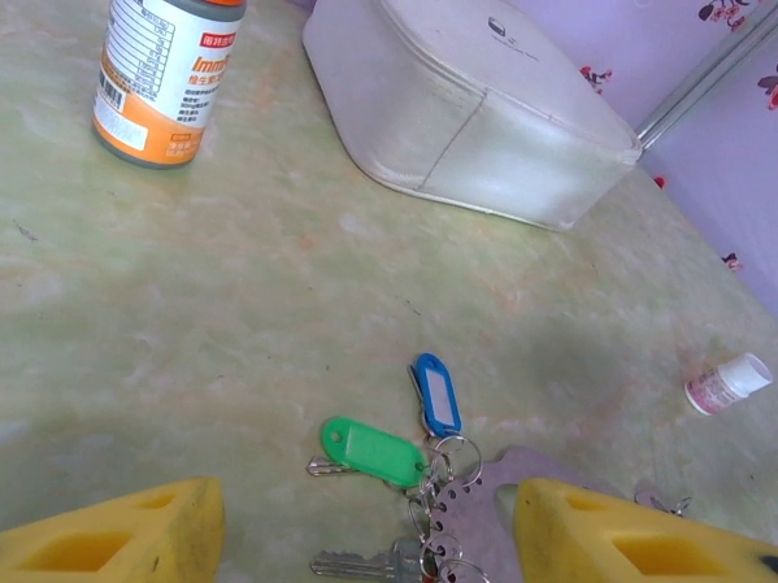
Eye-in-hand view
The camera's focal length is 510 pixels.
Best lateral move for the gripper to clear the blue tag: left.
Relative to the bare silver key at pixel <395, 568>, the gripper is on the left.
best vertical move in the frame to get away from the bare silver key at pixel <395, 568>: up
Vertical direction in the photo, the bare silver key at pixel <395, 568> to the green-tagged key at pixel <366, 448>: up.
